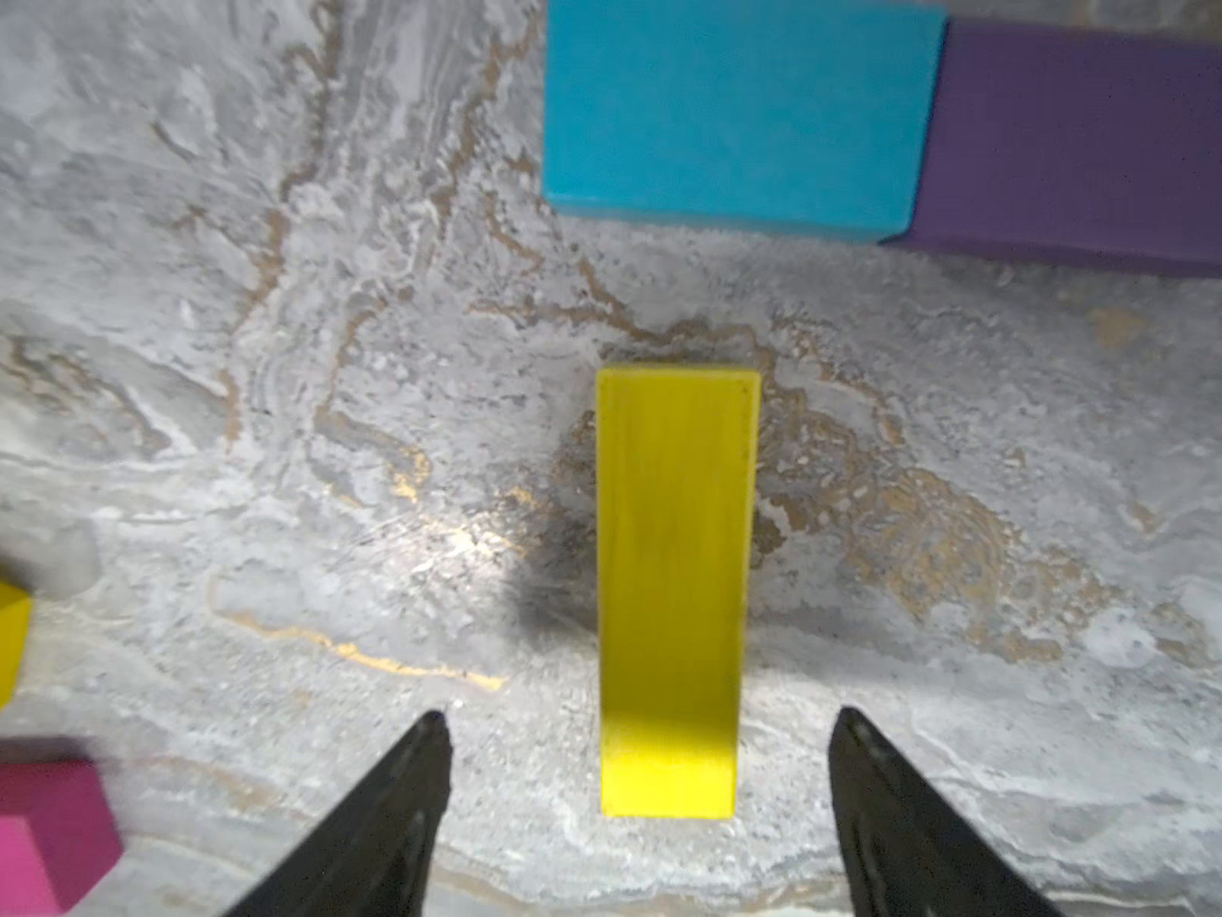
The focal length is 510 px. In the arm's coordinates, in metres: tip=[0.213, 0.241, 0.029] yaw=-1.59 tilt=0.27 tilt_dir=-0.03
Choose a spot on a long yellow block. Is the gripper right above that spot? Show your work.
Long yellow block: at (674, 588)
Going straight down, the gripper lands at: (651, 724)
Error right in the picture ≈ 0.004 m
Error up in the picture ≈ 0.026 m
Picture right, in the arm's axes = (cos(yaw), sin(yaw)) = (cos(-1.59), sin(-1.59)) = (-0.019, -1.000)
Picture up, in the arm's axes = (-sin(yaw), cos(yaw)) = (1.000, -0.019)
Move = error right × picture right + error up × picture up = 0.004 × (-0.019, -1.000) + 0.026 × (1.000, -0.019) = (0.026, -0.004) m
Target = tip + move = (0.213, 0.241) + (0.026, -0.004) = (0.239, 0.237) m
Length of the move = √(0.026² + (-0.004)²) = 0.026 m
Lined up (within 0.02 m)? 0.026 ≥ 0.02, so no
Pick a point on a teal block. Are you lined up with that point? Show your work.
Teal block: at (737, 119)
Going straight down, the gripper lands at: (651, 724)
Error right in the picture ≈ 0.014 m
Error up in the picture ≈ 0.100 m
Picture right, in the arm's axes = (cos(yaw), sin(yaw)) = (cos(-1.59), sin(-1.59)) = (-0.019, -1.000)
Picture up, in the arm's axes = (-sin(yaw), cos(yaw)) = (1.000, -0.019)
Move = error right × picture right + error up × picture up = 0.014 × (-0.019, -1.000) + 0.100 × (1.000, -0.019) = (0.100, -0.016) m
Target = tip + move = (0.213, 0.241) + (0.100, -0.016) = (0.313, 0.225) m
Length of the move = √(0.100² + (-0.016)²) = 0.101 m
Lined up (within 0.02 m)? 0.101 ≥ 0.02, so no
